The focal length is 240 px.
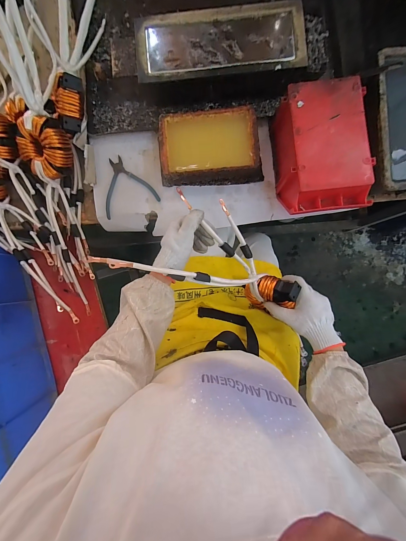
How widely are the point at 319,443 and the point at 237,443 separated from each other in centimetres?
8.9

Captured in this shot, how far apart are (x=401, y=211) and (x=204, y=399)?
47.46 inches

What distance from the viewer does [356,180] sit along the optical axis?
435 millimetres

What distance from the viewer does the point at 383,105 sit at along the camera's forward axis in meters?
0.490

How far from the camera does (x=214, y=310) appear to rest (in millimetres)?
540

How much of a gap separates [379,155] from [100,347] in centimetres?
64.7

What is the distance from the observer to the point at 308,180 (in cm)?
43.5

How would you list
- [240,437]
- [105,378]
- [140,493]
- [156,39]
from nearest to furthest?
1. [140,493]
2. [240,437]
3. [105,378]
4. [156,39]

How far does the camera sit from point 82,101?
1.701 feet

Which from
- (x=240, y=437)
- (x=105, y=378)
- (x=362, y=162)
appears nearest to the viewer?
(x=240, y=437)

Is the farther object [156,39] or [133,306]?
[156,39]

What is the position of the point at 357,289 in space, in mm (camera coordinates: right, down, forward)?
(836, 103, 1298)

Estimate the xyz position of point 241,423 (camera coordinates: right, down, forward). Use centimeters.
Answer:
(3.7, 14.5, 22.8)

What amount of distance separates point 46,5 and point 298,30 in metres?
0.611

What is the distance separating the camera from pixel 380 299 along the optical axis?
130.7cm

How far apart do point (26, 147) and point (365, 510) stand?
760 millimetres

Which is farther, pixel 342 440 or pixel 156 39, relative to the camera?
pixel 156 39

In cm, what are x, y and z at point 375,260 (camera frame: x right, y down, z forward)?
(95.0, -5.4, 132.0)

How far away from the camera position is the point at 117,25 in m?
0.583

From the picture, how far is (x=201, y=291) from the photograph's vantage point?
1.844ft

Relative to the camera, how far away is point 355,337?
4.298ft

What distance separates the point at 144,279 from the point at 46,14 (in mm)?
741

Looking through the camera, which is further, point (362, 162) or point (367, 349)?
point (367, 349)
